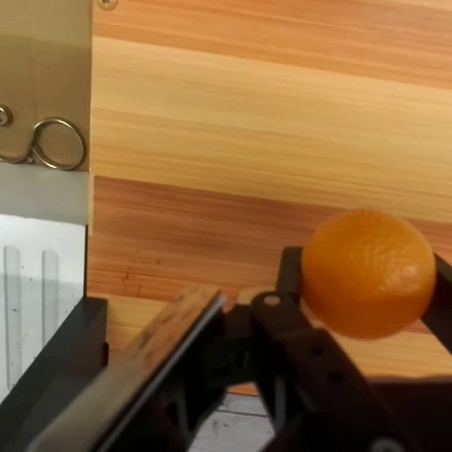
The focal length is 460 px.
What's the actual width across the orange near x=368, y=273?
41 mm, roughly.
Compute the depth of the orange near x=368, y=273 in camera coordinates.
It's roughly 138 mm from the lens.
